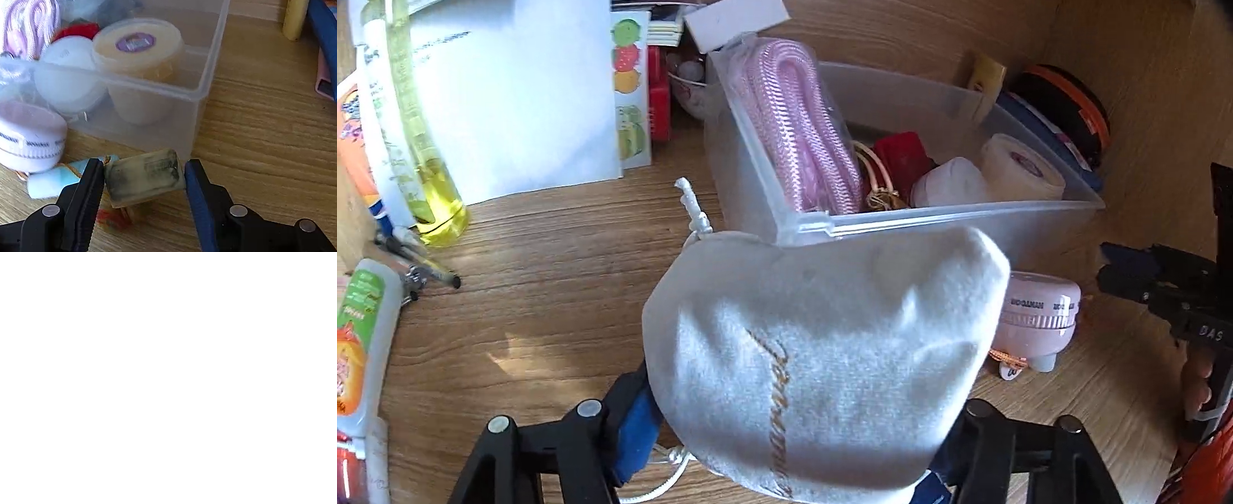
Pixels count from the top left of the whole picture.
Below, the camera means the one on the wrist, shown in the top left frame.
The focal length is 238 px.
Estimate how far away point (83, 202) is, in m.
0.086
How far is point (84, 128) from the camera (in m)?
0.198
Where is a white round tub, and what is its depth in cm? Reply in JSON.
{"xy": [69, 68], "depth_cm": 14.0}
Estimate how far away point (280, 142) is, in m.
0.170
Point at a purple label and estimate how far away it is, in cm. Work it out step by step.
Pixel: (139, 45)
Opposite edges: (115, 47), (155, 38)
Size in pixels = √((155 - 115)² + (47 - 38)²) = 41 px
Physical size ≈ 3.0 cm
Distance = focal length × physical size / size in pixels = 238 × 3.0 / 41 = 17.4 cm
